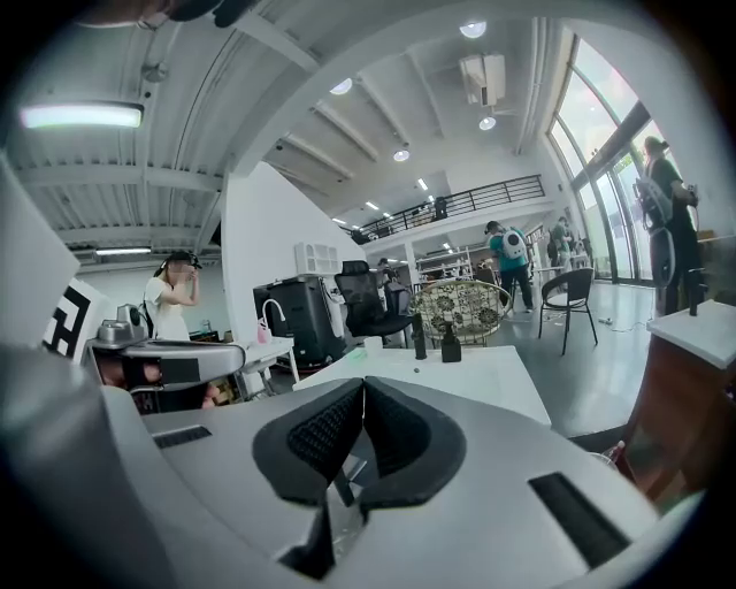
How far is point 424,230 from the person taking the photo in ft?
17.918

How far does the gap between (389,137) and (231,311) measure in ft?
21.230

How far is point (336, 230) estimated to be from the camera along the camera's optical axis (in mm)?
4348

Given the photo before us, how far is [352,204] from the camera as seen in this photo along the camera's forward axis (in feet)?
20.532

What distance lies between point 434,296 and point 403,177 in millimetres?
6050

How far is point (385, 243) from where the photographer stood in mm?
6238

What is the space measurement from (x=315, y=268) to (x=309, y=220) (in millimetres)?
1205

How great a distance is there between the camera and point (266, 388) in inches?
48.58

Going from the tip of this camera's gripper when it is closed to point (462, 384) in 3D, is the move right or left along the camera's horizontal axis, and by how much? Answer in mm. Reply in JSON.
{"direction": "right", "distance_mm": 271}

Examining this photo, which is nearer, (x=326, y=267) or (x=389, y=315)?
(x=389, y=315)

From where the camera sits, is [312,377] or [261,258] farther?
[261,258]

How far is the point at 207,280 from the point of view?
337.6 centimetres

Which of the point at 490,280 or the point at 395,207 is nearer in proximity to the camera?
the point at 490,280

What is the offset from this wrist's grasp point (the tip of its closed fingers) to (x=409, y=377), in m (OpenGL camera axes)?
(0.147, -0.219, -0.404)

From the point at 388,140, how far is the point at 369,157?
88.4cm

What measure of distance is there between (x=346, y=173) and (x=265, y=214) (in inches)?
179.21

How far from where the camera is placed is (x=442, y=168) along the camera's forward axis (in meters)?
4.638

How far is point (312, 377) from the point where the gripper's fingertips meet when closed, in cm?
59.5

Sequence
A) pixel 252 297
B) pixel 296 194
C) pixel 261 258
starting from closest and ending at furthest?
pixel 252 297
pixel 261 258
pixel 296 194

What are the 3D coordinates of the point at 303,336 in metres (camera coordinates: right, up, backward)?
(-0.643, -0.450, -1.684)

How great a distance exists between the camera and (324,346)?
5.777 ft

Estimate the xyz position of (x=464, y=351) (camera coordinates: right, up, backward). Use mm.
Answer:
(374, -226, -593)

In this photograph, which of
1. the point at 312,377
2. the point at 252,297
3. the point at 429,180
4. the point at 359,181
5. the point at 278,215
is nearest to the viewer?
the point at 312,377

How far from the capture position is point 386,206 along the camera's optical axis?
611.7 cm

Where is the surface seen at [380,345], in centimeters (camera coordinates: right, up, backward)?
(6.1, -23.2, -73.3)

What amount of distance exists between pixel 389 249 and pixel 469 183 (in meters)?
3.539

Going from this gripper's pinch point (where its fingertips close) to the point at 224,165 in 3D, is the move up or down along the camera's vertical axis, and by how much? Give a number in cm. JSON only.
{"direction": "up", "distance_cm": 166.2}
